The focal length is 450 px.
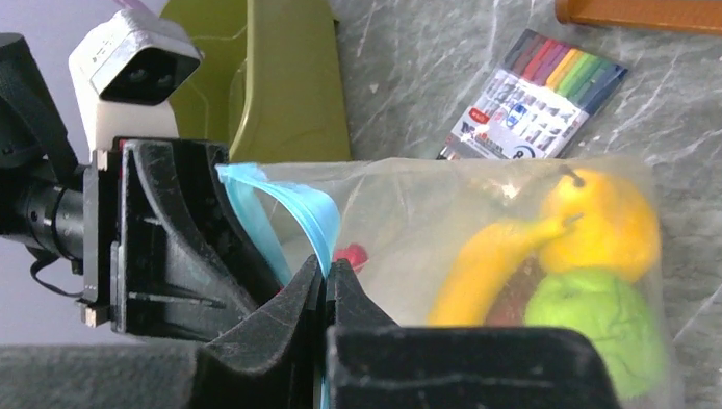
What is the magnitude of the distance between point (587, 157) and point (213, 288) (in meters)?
0.282

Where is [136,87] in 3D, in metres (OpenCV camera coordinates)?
(-0.112, -0.058, 0.222)

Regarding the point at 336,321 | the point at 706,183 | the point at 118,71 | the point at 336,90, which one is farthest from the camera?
the point at 336,90

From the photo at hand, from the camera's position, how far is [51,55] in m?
0.597

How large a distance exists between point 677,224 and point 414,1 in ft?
1.223

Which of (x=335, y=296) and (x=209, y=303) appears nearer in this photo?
(x=335, y=296)

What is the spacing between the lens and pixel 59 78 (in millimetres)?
605

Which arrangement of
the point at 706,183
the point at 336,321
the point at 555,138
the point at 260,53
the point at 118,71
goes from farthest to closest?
1. the point at 260,53
2. the point at 555,138
3. the point at 706,183
4. the point at 118,71
5. the point at 336,321

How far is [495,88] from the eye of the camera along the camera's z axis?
0.407 metres

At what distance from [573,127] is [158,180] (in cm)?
29.8

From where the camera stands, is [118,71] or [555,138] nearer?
[118,71]

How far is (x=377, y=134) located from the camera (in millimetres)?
514

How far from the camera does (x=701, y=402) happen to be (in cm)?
26.4

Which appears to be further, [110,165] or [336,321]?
[110,165]

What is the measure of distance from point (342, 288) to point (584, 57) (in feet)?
1.086

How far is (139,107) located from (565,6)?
1.058ft

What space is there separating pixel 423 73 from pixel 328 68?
0.113 metres

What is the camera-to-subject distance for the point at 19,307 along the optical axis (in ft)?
1.946

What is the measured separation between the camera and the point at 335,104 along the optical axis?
0.510 m

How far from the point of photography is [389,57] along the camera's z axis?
537 mm

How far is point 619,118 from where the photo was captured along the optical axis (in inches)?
13.37

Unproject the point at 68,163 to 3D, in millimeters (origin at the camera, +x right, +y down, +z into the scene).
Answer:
(-172, -24, 258)

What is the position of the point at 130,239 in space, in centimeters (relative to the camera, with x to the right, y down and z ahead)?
(-11.2, 1.7, 21.5)
